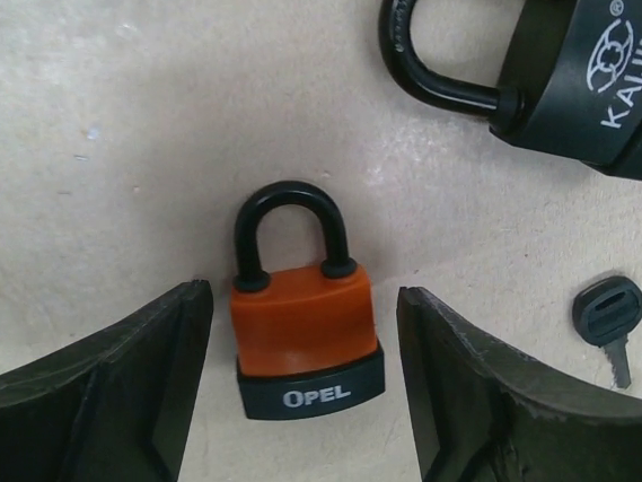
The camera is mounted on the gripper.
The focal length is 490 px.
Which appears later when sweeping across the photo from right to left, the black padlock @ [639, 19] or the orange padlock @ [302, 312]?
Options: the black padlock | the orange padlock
the orange padlock
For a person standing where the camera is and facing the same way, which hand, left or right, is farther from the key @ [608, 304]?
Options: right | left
left
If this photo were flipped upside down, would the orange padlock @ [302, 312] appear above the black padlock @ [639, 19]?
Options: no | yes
yes
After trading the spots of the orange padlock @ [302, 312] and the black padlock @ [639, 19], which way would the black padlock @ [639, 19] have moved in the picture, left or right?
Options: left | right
left
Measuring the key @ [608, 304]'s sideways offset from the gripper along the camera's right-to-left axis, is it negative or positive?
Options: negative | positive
negative
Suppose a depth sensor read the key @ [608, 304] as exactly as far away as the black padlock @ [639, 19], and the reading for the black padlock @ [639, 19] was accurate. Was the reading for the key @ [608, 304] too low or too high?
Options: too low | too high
too low
